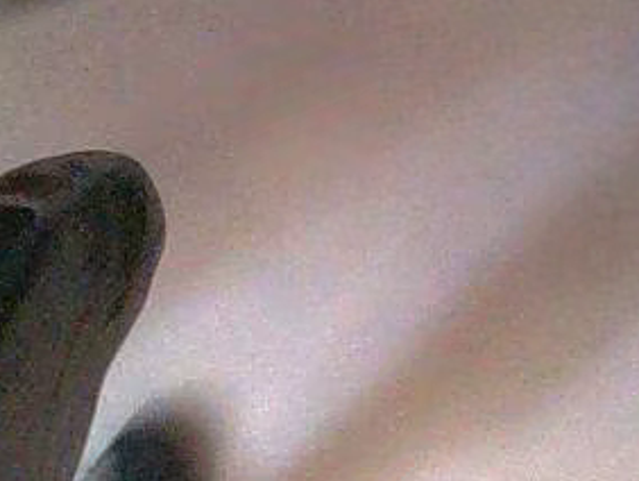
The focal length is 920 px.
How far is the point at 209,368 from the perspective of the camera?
2.073 feet

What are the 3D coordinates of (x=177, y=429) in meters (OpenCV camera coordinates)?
(-0.092, 0.123, 0.633)

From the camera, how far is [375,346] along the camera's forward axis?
0.631 m

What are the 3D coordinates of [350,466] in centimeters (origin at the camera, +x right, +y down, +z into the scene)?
(2.2, 14.8, 63.2)

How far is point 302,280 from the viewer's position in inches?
24.87

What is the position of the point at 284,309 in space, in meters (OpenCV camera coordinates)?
(-0.023, 0.045, 0.632)

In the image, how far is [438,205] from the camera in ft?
2.075

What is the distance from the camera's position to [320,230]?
631mm

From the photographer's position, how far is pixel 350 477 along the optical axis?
632 millimetres

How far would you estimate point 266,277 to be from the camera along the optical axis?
63.2cm

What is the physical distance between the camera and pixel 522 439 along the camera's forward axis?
2.077ft

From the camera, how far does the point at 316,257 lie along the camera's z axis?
631 millimetres
